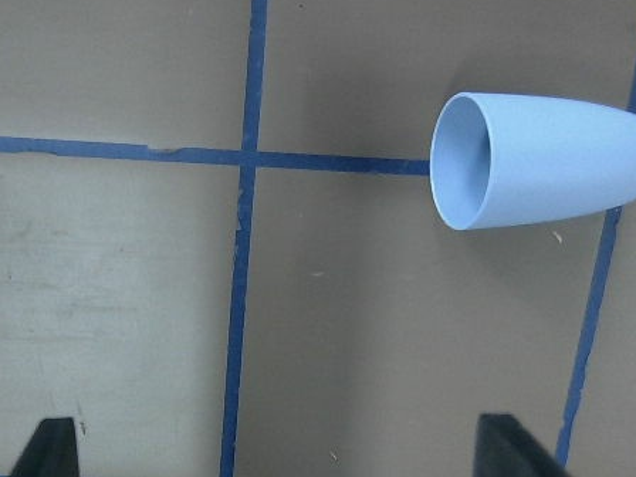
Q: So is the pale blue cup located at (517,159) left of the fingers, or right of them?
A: right
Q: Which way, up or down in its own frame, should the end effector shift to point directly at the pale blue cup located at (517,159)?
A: up
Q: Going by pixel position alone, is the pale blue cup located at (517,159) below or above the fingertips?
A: above
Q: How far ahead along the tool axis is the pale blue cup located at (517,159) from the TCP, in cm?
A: 20.9 centimeters
